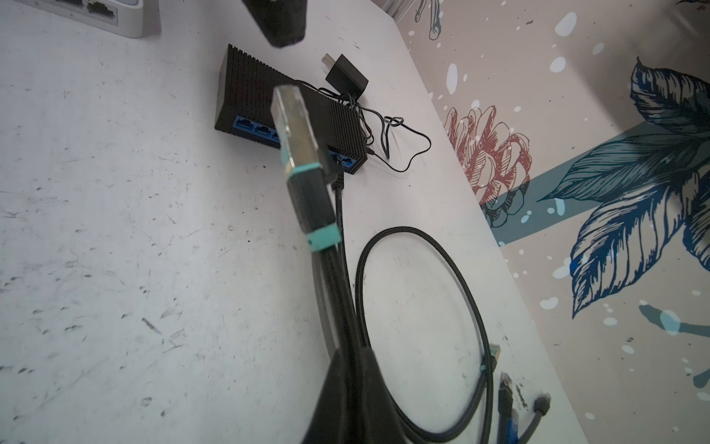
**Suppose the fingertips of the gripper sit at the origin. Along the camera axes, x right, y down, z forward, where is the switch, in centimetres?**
(-8.5, -14.8, 10.6)

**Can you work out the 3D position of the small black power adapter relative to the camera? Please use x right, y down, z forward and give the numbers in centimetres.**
(-1.0, -16.8, 32.1)

